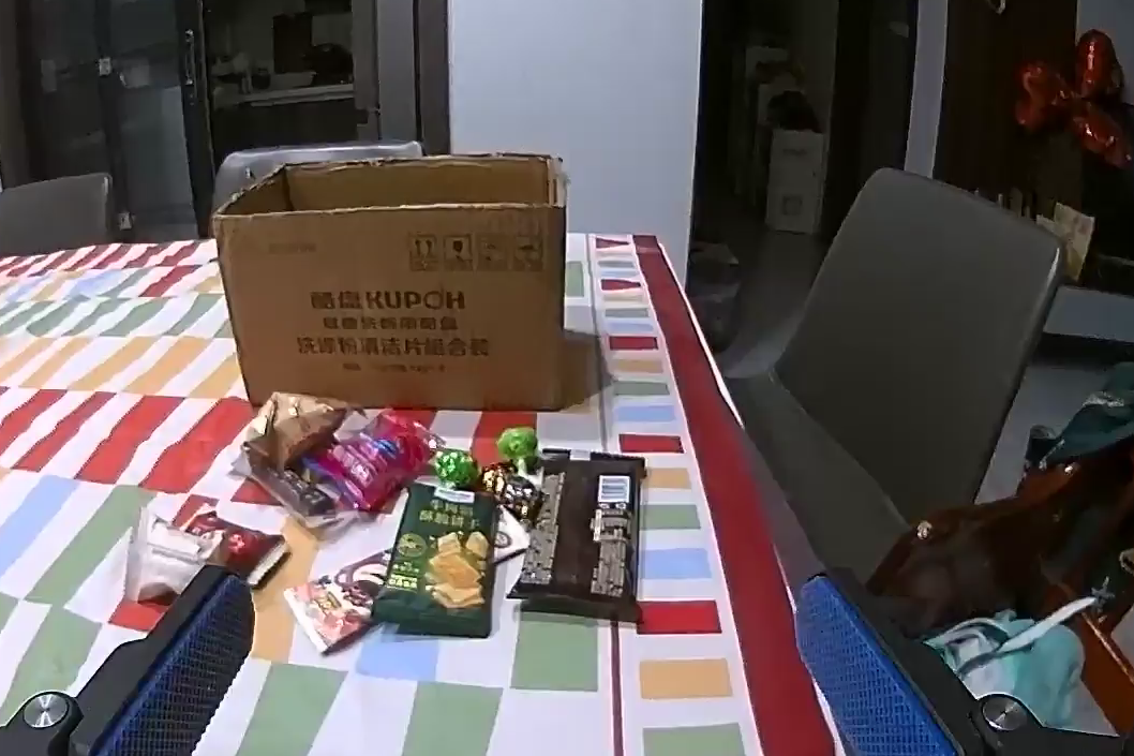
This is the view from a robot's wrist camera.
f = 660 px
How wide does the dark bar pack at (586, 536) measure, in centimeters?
About 5.6 centimeters across.

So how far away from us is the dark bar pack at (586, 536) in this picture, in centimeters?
The dark bar pack at (586, 536) sits about 32.7 centimeters away.

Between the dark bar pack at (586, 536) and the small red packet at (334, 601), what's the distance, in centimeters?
Roughly 12.9 centimeters.

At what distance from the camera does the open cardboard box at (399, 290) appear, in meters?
That's 0.415 meters.

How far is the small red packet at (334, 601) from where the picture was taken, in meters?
Approximately 0.291 meters.

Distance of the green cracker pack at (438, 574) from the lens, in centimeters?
The camera is 30.0 centimeters from the green cracker pack at (438, 574).

